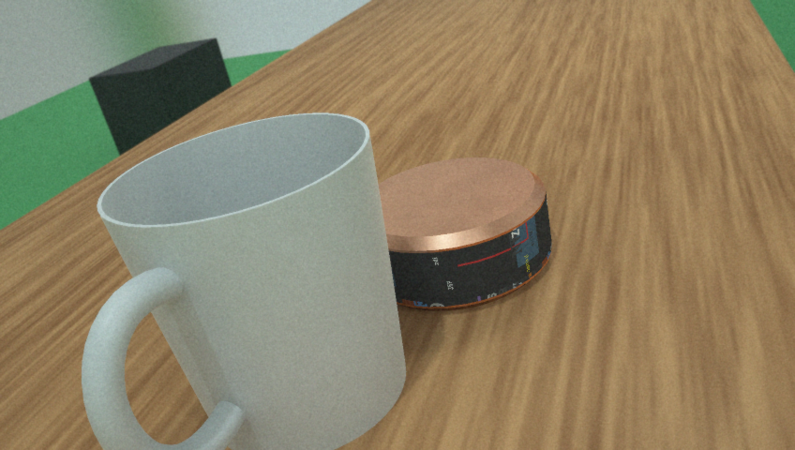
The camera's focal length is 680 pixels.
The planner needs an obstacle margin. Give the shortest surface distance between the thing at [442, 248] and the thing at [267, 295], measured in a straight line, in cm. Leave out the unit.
1.3
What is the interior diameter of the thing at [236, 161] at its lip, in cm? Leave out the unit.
8.3
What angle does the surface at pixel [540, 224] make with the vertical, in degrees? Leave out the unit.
0
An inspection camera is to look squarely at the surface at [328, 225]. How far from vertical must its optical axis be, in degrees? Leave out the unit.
86
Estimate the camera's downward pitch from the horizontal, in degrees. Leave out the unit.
26
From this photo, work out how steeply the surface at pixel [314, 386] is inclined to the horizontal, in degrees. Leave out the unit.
86
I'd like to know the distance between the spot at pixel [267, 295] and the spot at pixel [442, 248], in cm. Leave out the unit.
9.0
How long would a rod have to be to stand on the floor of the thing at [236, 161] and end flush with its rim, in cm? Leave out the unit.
8.8
